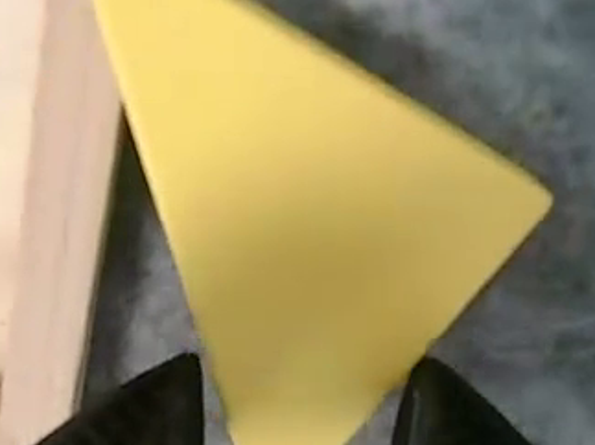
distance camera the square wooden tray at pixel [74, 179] 10.8 cm
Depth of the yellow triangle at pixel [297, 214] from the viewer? 10.2 cm
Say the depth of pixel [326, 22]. 10.6 cm
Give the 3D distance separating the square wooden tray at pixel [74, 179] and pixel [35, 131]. 0.8 cm
